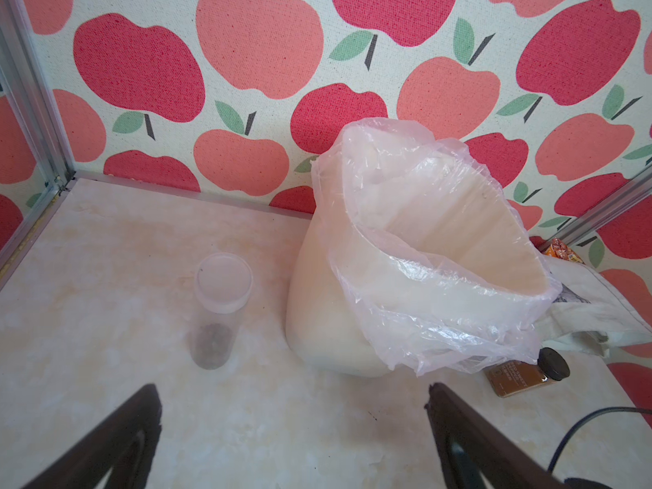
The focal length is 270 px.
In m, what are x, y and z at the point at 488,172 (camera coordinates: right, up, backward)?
(0.203, 0.085, -0.372)

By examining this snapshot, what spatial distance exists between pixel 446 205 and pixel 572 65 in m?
0.36

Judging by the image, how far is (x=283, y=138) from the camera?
51.0 centimetres

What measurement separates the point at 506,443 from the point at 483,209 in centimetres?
33.4

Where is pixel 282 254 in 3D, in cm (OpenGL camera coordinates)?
(-8.7, -1.7, -51.7)

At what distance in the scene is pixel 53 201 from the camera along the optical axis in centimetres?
41.3

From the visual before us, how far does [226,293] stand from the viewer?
240 mm

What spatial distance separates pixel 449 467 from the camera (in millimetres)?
88

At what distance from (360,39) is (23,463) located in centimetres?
63.1

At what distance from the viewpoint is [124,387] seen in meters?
0.30

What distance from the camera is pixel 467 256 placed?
36.1 cm

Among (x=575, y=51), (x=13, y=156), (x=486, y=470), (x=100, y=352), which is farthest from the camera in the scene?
(x=575, y=51)

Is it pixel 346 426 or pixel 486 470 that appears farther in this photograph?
pixel 346 426

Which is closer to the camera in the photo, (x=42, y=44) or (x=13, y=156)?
(x=42, y=44)

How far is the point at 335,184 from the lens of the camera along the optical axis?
10.05 inches

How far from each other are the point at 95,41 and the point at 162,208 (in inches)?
9.69

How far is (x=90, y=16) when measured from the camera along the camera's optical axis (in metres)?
0.33
